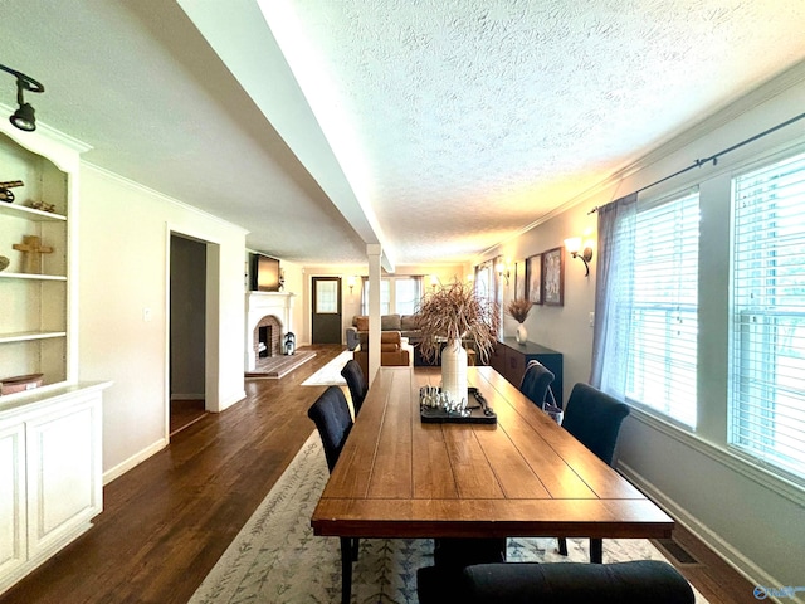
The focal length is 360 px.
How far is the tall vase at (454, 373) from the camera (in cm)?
206.4
